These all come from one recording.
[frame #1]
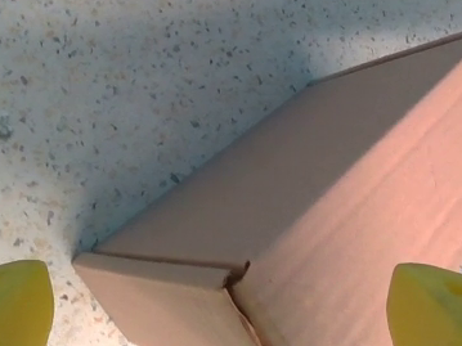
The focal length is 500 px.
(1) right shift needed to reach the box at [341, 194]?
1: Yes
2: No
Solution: 1
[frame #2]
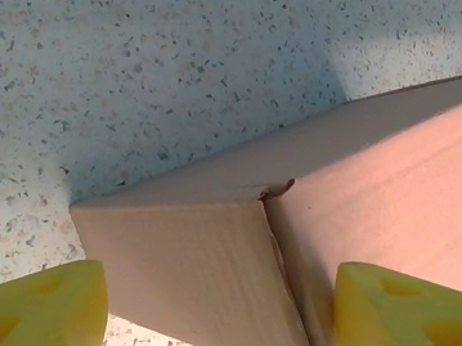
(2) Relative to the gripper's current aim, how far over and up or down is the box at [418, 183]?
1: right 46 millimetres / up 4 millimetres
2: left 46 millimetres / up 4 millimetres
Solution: 1
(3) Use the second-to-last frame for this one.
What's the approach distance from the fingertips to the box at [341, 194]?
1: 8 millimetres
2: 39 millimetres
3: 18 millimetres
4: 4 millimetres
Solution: 2
